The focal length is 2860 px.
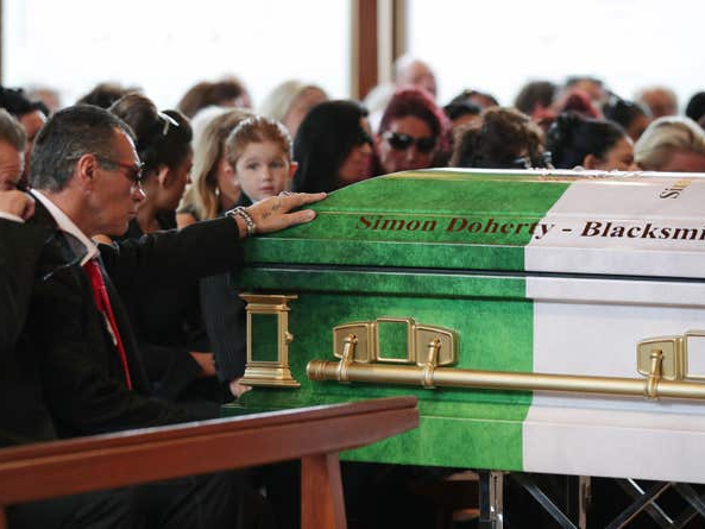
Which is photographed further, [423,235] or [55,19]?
[55,19]

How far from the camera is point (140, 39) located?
21.2 meters

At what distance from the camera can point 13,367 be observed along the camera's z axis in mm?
6123

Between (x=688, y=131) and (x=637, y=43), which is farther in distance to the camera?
(x=637, y=43)

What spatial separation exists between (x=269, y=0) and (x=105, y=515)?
651 inches

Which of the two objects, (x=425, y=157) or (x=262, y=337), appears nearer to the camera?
(x=262, y=337)

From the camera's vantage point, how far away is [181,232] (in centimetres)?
710

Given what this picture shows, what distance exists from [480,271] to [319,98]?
8.29 m

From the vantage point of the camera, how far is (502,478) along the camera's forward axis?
6328 mm

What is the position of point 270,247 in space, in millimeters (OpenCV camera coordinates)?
(-185, -37, 6442)

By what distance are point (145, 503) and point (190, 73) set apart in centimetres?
1560

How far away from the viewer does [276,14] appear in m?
22.4

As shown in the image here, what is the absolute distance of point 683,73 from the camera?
2332 centimetres

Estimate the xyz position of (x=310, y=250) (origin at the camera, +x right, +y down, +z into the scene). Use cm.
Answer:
(-9, -3, 631)

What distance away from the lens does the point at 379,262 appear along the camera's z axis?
20.3ft

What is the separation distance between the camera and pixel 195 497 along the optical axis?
634 cm

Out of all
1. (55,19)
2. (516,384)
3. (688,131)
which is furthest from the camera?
(55,19)

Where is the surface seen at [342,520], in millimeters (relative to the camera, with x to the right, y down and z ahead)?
(-15, 404, 4520)

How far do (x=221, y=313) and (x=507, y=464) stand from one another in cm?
159

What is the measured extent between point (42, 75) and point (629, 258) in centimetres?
1482

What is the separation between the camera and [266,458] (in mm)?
4107

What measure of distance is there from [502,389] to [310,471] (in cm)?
160

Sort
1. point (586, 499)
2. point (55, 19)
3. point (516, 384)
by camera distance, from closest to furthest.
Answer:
point (516, 384)
point (586, 499)
point (55, 19)
